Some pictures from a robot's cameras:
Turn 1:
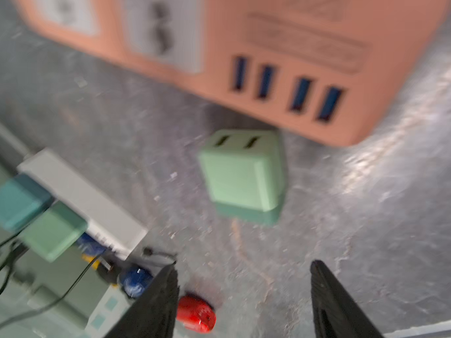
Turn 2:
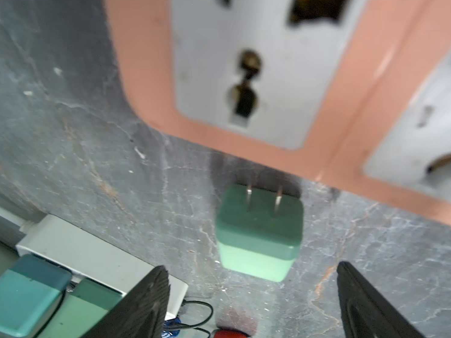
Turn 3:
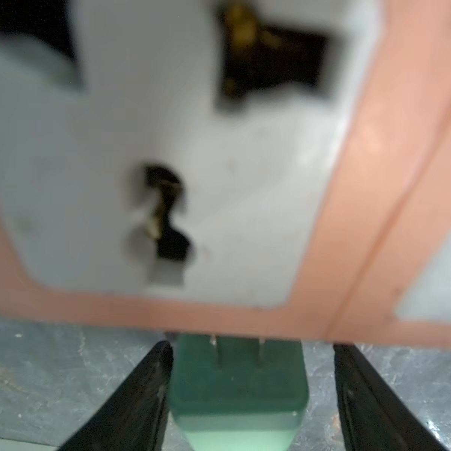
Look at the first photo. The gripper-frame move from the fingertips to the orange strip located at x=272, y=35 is 0.9cm right, 8.9cm up and 1.2cm forward.
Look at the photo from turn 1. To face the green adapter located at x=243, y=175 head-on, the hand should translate 0.0cm right and 2.9cm up.
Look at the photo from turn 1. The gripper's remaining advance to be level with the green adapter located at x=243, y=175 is 3.6cm.
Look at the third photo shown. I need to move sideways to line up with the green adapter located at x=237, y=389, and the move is 0.5cm left.
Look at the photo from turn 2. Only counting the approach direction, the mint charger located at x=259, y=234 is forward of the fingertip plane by 0.7cm.
